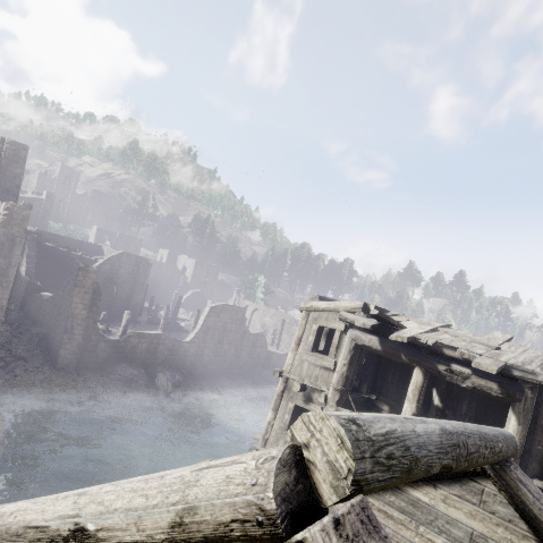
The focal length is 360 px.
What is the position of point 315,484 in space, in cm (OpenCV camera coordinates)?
(22, 110, 182)

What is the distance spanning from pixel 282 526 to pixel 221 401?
29769 millimetres

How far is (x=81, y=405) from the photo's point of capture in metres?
20.9

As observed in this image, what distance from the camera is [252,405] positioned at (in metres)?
31.2

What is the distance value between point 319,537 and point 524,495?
4.81 metres

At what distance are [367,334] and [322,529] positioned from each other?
10008 mm

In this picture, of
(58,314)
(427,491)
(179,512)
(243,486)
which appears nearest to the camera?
(243,486)

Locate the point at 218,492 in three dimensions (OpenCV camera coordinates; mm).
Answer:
(-276, 1142, 1793)

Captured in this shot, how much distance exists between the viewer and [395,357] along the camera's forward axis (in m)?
10.4

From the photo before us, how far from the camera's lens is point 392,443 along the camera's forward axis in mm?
2128

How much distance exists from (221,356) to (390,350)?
26.1m

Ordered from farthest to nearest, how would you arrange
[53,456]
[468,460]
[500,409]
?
[53,456] → [500,409] → [468,460]

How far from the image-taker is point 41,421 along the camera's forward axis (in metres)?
18.1

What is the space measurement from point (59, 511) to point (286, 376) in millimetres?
10481

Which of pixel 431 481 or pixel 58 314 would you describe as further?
pixel 58 314

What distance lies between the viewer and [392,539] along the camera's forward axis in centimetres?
545

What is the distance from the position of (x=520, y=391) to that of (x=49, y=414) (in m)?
21.4

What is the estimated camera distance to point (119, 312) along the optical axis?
36.1 metres

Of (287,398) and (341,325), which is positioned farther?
(287,398)

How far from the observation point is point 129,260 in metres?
36.3

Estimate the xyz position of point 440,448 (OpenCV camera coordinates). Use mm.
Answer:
(1249, 1327, 2711)

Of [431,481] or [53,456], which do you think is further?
[53,456]

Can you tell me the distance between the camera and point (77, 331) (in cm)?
2367
